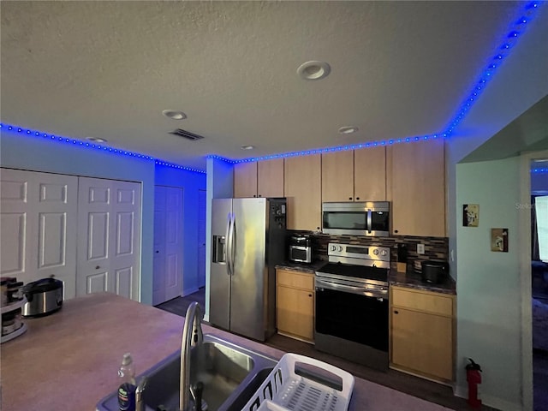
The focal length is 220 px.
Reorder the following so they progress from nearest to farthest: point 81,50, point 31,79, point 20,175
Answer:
point 81,50 < point 31,79 < point 20,175

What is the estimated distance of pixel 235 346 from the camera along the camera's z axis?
117 centimetres

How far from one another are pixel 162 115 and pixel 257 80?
972 millimetres

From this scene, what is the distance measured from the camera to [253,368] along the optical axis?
1.05m

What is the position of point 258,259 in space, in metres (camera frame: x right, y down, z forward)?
(-0.20, 0.68, 2.85)

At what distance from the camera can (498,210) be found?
1.85 metres

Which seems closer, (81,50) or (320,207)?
(81,50)

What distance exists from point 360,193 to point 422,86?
4.82ft

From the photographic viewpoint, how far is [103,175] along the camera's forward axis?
9.61 feet

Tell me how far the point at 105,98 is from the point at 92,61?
18.4 inches

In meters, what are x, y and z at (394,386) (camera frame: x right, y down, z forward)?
(1.10, 1.66, 2.05)

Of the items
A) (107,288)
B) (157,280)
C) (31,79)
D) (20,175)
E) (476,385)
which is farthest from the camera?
(157,280)

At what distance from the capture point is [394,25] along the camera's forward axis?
96cm

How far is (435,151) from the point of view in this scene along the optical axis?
7.80ft

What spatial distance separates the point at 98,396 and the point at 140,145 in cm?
260

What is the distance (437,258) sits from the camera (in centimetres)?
251

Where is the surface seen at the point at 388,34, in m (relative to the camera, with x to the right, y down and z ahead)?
(0.52, -0.77, 1.01)

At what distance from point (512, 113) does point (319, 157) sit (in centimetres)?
202

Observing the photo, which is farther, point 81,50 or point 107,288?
point 107,288

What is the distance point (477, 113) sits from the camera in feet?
4.95

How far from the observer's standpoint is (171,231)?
4074 mm

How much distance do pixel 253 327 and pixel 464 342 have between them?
7.00 ft

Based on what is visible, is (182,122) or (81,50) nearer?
(81,50)
